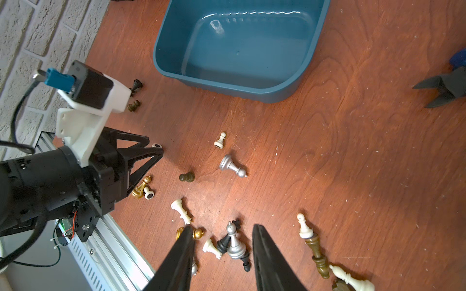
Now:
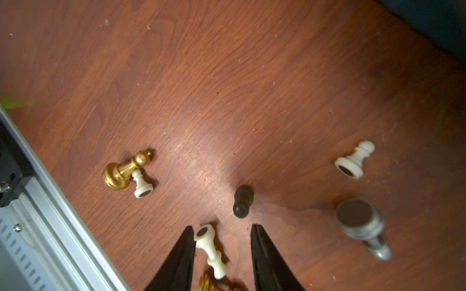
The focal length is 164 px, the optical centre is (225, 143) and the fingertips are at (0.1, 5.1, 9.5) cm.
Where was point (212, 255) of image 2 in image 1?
[181, 212]
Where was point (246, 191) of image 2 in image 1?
[189, 173]
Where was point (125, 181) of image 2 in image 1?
[141, 193]
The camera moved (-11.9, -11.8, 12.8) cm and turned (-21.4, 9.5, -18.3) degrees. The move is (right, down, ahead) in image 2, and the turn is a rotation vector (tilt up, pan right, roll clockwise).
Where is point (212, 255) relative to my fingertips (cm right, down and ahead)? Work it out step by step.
Same point in image 1: (181, 212)
Lens distortion: small
Without the rotation = (181, 212) rotated by (21.4, -9.5, 18.3) degrees = (144, 129)
Disparity in y = 129 - 255 = -126 px
Pixels from centre = 129 - 143 = -14 px
Depth = (focal length * move down - pixels from centre * move ahead) / disparity = (164 * (-11.8) - (-14) * 12.8) / (-126) = (-1935.2 - (-179.2)) / (-126) = -1756 / (-126) = 13.9 cm
Right of the camera ≈ -1.1 cm
Down from the camera ≈ 8.8 cm
From the fingertips = (right, down, depth) - fingertips = (-1.1, 8.8, 13.9) - (0.1, 5.1, 9.5) = (-1.2, 3.7, 4.4) cm
If I closed now, would that point be between the fingertips? no
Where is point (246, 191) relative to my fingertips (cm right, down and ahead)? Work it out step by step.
Same point in image 1: (189, 173)
Lens distortion: small
Without the rotation = (189, 173) rotated by (21.4, -9.5, 18.3) degrees = (160, 93)
Disparity in y = 93 - 191 = -98 px
Pixels from centre = 93 - 143 = -50 px
Depth = (focal length * move down - pixels from centre * move ahead) / disparity = (164 * (-11.8) - (-50) * 12.8) / (-98) = (-1935.2 - (-640)) / (-98) = -1295.2 / (-98) = 13.2 cm
Right of the camera ≈ 1.7 cm
Down from the camera ≈ 3.7 cm
From the fingertips = (right, down, depth) - fingertips = (1.7, 3.7, 13.2) - (0.1, 5.1, 9.5) = (1.6, -1.4, 3.7) cm
If I closed now, would that point be between the fingertips? no
